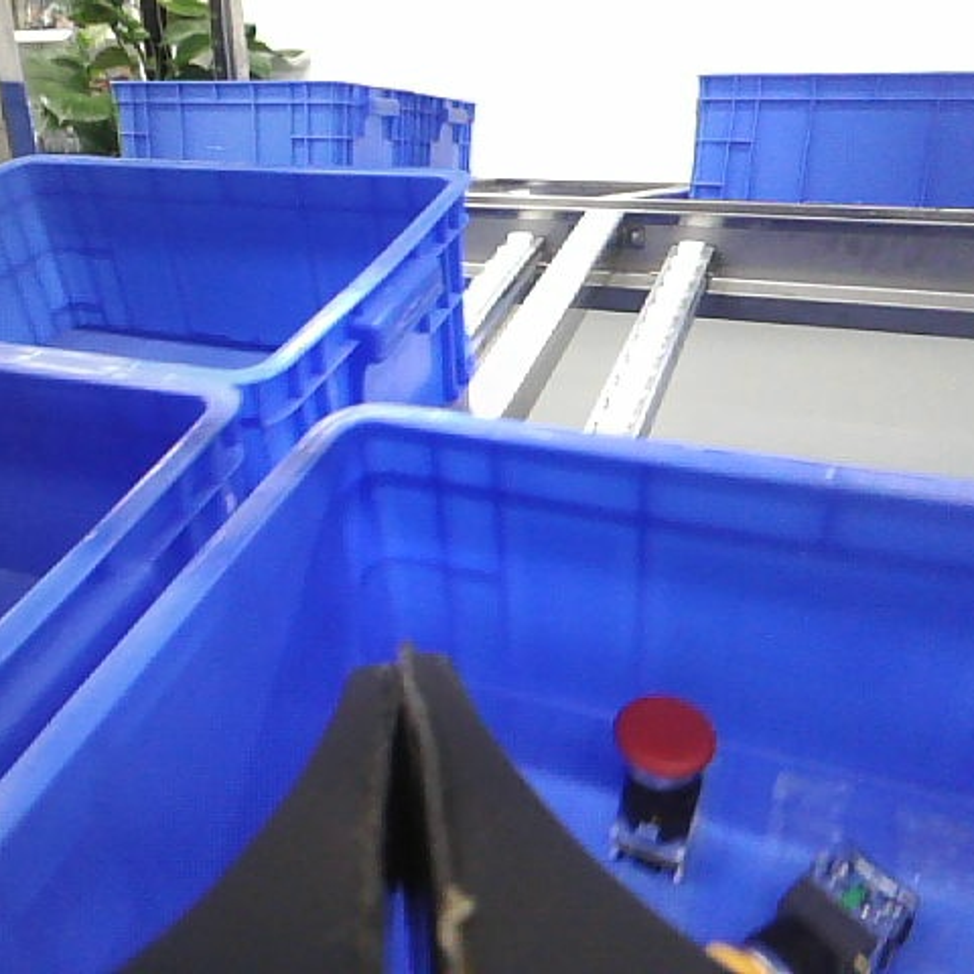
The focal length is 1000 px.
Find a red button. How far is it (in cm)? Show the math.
Location: (664, 735)
Edges: (615, 737), (715, 737)
Size in pixels = 715 − 615 = 100 px
True size ≈ 3.8 cm
Depth = focal length × true size / size in pixels = 1000 × 3.8 / 100 = 38.0 cm
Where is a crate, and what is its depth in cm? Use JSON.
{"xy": [885, 141], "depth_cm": 129.3}
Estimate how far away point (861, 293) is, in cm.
98.5
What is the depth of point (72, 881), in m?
0.31
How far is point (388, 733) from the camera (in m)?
0.10
